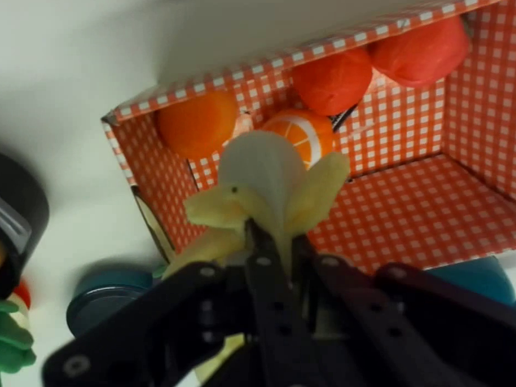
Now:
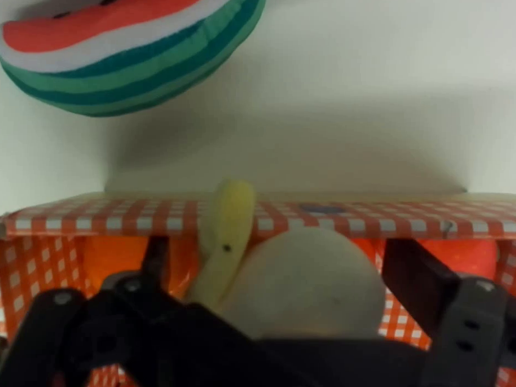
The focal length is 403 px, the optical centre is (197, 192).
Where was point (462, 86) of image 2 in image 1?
out of view
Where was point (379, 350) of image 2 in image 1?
on the gripper
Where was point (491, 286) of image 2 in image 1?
on the gripper
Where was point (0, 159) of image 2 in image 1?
[61, 11]
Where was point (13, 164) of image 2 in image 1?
[72, 14]
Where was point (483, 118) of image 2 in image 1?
out of view
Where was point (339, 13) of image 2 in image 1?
out of view
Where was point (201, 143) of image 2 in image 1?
out of view
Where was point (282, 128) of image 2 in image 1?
out of view
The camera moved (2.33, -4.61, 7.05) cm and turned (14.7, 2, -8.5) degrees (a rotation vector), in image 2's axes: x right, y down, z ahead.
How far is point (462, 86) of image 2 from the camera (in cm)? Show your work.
In image 1: out of view, so can't triangulate
Estimated depth ≈ 22.2 cm
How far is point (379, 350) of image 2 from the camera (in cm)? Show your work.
In image 1: it moves with the camera, so can't triangulate
Estimated depth ≈ 9.2 cm
